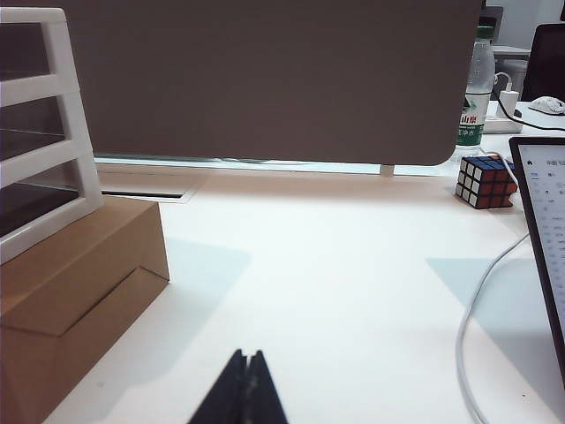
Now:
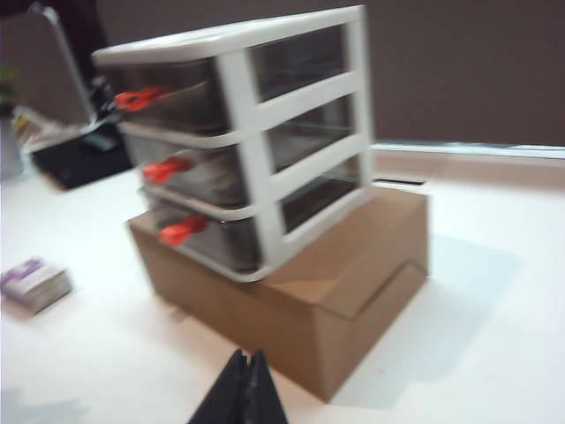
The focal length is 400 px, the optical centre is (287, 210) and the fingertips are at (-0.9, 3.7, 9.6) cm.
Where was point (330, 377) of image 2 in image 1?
[30, 403]
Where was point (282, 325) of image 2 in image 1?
out of view
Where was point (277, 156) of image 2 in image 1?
out of view
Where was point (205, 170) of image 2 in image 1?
out of view
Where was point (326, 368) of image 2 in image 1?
[20, 395]
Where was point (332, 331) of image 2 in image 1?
[29, 351]
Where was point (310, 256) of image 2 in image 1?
[8, 272]
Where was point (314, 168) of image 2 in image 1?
[5, 175]
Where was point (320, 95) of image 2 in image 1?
[10, 95]
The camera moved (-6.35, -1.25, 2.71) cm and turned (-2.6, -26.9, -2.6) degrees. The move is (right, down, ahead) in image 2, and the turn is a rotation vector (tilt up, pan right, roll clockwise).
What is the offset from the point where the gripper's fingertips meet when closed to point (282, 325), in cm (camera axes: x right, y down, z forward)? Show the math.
Same point in image 1: out of view, so can't triangulate
Estimated depth ≈ 28.5 cm
Right of the camera = (x - centre x) × depth / focal length = (282 - 287) × 28.5 / 400 = -0.4 cm
Down from the camera = (y - centre y) × depth / focal length = (325 - 210) × 28.5 / 400 = 8.2 cm
From the fingertips = (right, down, depth) - fingertips = (-0.4, 8.2, 28.5) - (-0.9, 3.7, 9.6) = (0.5, 4.5, 18.9) cm
Between the fingers? no
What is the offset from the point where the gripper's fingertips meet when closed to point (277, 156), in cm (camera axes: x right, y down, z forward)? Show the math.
Same point in image 1: out of view, so can't triangulate
Estimated depth ≈ 27.5 cm
Right of the camera = (x - centre x) × depth / focal length = (277 - 287) × 27.5 / 400 = -0.7 cm
Down from the camera = (y - centre y) × depth / focal length = (156 - 210) × 27.5 / 400 = -3.7 cm
From the fingertips = (right, down, depth) - fingertips = (-0.7, -3.7, 27.5) - (-0.9, 3.7, 9.6) = (0.2, -7.4, 17.9) cm
Between the fingers? no
